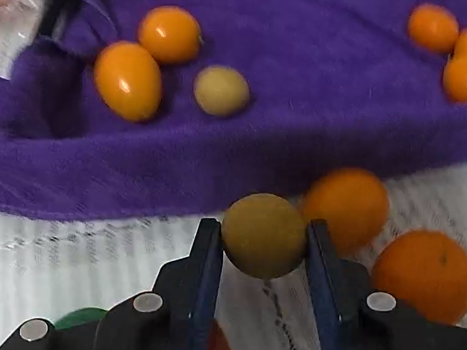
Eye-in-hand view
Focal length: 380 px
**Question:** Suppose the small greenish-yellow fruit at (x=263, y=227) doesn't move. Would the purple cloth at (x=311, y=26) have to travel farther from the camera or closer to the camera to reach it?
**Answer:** closer

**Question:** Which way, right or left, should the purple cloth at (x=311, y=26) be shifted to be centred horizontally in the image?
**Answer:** left

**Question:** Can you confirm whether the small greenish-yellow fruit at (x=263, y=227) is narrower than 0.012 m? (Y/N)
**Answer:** N

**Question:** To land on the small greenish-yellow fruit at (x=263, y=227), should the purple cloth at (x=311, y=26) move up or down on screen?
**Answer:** down

